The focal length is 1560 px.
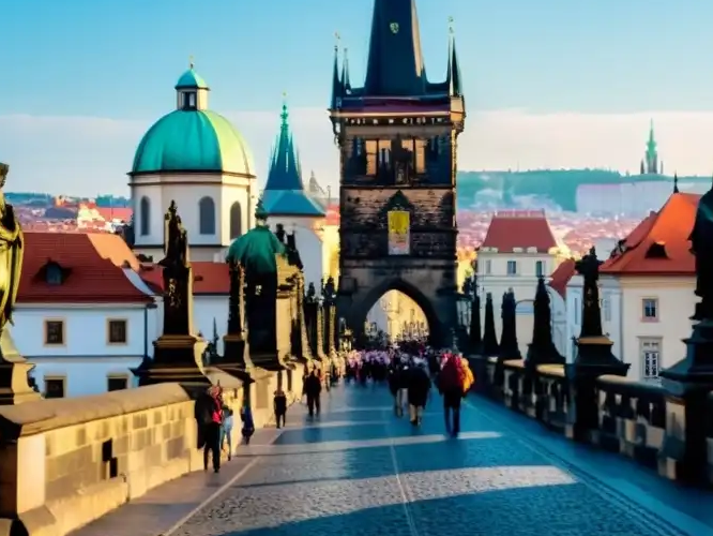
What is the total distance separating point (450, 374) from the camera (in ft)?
89.2

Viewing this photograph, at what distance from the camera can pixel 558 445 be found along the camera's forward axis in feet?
75.7

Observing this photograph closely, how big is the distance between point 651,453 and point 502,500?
3703 mm

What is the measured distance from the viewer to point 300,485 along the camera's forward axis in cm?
1757

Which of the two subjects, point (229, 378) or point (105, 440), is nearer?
point (105, 440)

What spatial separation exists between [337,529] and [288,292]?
32149 millimetres

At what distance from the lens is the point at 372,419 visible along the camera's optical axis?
111ft

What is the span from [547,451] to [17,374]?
11.4 metres

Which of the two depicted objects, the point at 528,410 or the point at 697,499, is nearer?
the point at 697,499

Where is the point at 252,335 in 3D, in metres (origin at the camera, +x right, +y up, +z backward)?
(-2.75, -1.76, -41.20)

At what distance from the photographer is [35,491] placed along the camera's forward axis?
11791 millimetres

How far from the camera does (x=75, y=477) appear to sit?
1331 cm

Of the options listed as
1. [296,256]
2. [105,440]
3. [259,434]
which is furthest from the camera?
[296,256]

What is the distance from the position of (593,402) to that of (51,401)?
12520 mm

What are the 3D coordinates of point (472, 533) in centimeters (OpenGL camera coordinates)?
(96, -218, -1282)

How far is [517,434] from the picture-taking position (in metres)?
26.4

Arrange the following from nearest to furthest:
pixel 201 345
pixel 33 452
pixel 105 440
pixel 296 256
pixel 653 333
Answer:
pixel 33 452
pixel 105 440
pixel 201 345
pixel 296 256
pixel 653 333

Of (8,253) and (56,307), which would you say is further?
(56,307)

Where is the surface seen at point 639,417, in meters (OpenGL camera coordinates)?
(3.60, -1.90, -19.70)

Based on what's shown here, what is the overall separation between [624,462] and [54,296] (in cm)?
6255

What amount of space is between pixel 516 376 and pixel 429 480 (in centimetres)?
2039

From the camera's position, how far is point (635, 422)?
20.0m

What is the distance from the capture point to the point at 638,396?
1979cm
